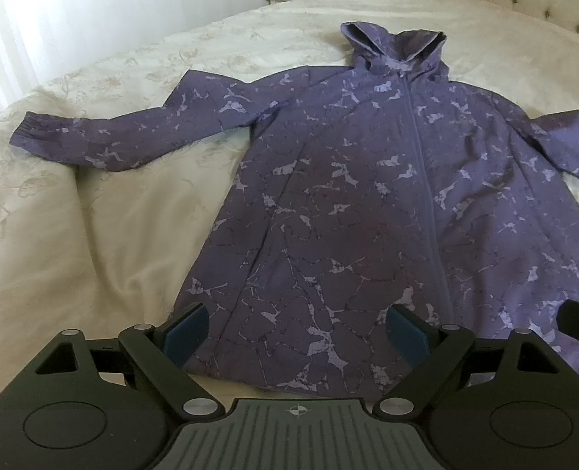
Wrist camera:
Range to pixel 160,296? -> The depth is 27.1 centimeters.
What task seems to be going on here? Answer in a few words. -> Folding or spreading out a garment
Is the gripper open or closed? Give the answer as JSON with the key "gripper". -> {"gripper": "open"}
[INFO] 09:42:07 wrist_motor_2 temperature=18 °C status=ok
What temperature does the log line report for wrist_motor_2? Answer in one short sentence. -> The log line reports a temperature of 18 °C.
Who's closer to the camera, pixel 72,198 or pixel 367,101? -> Pixel 72,198 is in front.
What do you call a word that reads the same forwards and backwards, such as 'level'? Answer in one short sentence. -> It is called a palindrome.
Estimate, in the real 3D scene, the distance from the purple hooded coat @ 390,202 to pixel 544,98. -> Roughly 54.1 centimeters in a straight line.
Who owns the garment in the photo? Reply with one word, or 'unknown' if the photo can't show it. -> Unknown
distance camera the bed @ 78,211 -> It's about 30.9 centimeters away.
